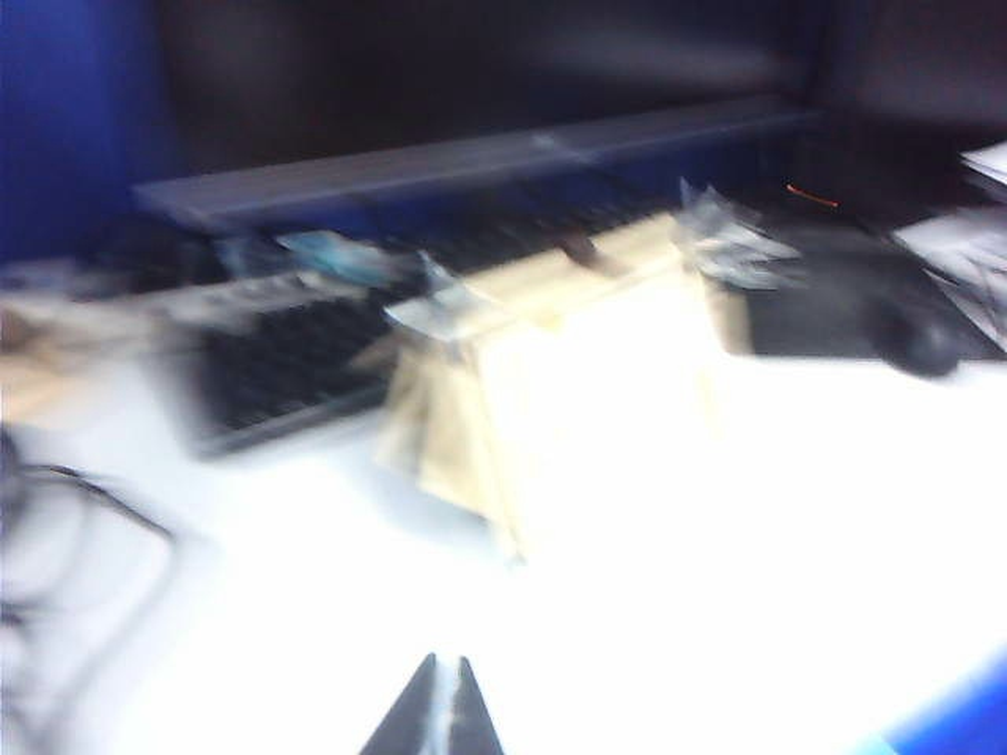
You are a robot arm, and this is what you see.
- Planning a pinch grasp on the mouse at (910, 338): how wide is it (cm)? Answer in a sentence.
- That'd be about 5.1 cm.
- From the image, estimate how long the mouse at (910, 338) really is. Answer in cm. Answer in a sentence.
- I'd guess 7.8 cm.
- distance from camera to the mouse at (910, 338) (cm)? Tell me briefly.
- About 58.3 cm.
